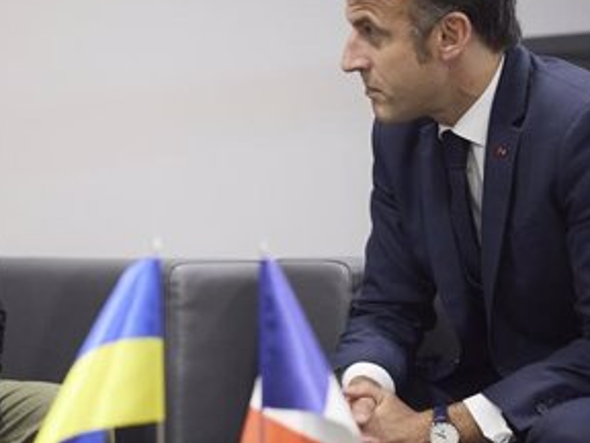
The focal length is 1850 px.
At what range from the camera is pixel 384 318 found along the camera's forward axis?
3.11 meters

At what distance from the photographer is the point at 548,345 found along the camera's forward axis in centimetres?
293

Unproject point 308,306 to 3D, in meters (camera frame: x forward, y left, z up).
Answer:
(3.31, -0.02, -0.15)

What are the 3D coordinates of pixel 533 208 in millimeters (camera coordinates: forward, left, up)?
(2866, -365, 20)

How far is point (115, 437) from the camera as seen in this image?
134 inches

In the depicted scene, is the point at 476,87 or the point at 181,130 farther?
the point at 181,130

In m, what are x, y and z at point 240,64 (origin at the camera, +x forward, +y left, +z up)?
(4.51, 0.13, 0.38)

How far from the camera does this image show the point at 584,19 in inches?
210

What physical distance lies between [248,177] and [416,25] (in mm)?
1625

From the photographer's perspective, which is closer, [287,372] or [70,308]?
[287,372]

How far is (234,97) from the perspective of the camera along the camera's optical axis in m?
4.50

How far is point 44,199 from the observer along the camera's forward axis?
4.16 meters

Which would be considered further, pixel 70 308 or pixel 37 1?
pixel 37 1

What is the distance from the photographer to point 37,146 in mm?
4146

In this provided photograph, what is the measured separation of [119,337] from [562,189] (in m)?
1.26

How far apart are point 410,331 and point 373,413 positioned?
308 millimetres

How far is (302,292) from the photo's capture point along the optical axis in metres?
3.31

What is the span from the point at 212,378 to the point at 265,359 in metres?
1.52

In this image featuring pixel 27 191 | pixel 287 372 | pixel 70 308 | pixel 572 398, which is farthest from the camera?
pixel 27 191

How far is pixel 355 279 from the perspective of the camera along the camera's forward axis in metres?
3.35

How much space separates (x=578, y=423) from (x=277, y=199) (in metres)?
1.98

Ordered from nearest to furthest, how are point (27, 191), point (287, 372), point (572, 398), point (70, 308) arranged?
point (287, 372), point (572, 398), point (70, 308), point (27, 191)

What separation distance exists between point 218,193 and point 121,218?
11.4 inches
